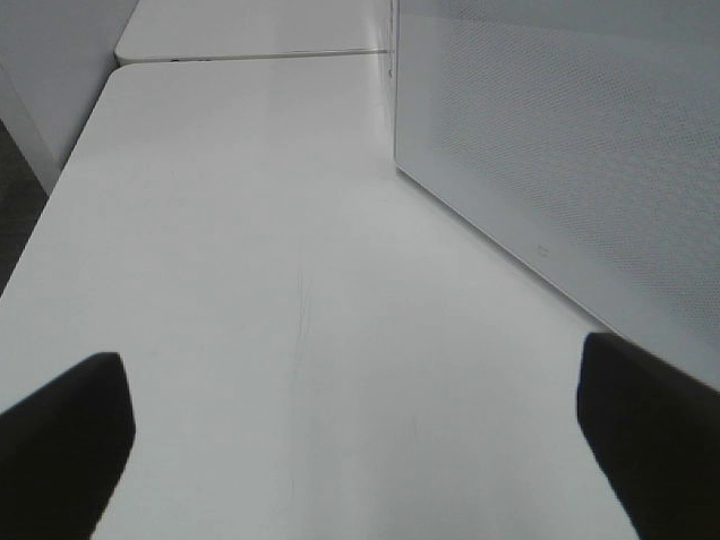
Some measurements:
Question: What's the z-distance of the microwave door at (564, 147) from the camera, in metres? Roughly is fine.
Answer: Maybe 0.36 metres.

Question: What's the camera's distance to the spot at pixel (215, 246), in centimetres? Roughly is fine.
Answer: Looks like 49 centimetres.

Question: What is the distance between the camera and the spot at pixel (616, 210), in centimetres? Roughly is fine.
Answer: Its depth is about 35 centimetres.

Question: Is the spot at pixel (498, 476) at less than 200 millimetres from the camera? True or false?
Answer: False.

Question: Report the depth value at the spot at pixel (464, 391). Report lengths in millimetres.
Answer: Roughly 395 millimetres.

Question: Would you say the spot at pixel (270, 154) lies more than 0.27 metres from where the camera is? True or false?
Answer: True.

